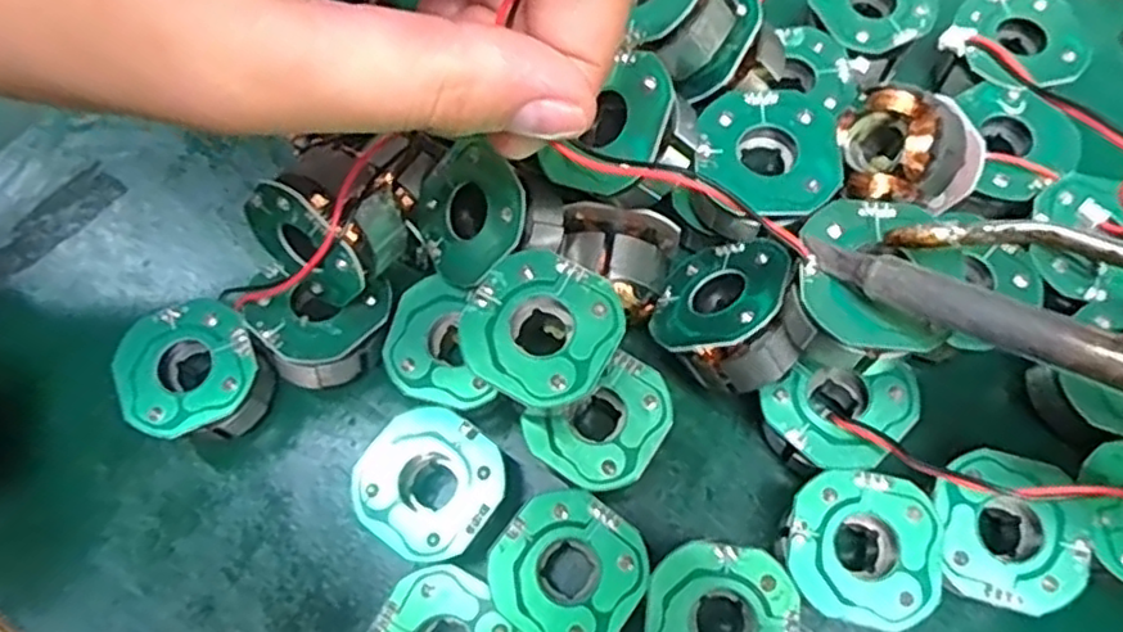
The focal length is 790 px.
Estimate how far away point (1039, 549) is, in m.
0.159
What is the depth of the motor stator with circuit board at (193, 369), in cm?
18.8
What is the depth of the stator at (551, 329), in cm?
16.6
